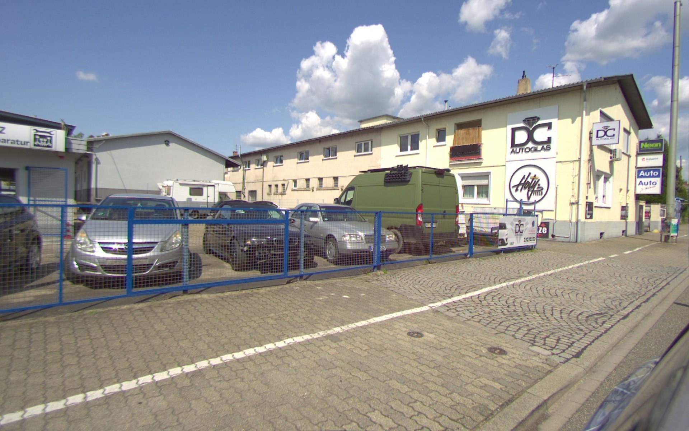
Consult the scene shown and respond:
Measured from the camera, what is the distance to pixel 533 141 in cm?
1846

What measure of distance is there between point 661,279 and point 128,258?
1086 centimetres

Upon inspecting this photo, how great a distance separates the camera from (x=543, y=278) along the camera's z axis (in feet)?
24.9

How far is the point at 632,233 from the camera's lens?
74.1 feet

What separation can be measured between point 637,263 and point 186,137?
32.4m

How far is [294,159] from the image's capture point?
3566cm

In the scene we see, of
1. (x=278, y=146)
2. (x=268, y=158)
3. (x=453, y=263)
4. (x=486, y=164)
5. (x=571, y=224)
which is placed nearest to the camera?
(x=453, y=263)

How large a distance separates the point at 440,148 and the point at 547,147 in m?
6.27

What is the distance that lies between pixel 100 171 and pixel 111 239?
92.2 ft

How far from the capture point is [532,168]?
18.5 metres

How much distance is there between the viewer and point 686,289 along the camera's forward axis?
7.25m

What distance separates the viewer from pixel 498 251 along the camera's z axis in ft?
38.2

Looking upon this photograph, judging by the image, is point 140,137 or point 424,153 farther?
point 140,137

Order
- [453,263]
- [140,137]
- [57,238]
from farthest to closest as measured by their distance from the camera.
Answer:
[140,137]
[453,263]
[57,238]

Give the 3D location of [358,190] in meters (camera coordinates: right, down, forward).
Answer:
(0.64, -0.70, 12.21)

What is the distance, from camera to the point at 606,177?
18566 mm

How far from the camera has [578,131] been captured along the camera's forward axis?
16982 millimetres

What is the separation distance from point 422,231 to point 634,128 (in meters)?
22.0

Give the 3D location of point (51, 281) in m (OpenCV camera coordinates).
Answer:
(-4.74, 1.10, 5.84)

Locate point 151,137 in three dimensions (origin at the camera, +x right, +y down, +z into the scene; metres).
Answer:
(-16.27, -6.12, 30.70)

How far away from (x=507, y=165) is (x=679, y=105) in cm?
896

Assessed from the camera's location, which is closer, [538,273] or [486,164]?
[538,273]

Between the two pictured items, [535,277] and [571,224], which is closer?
[535,277]
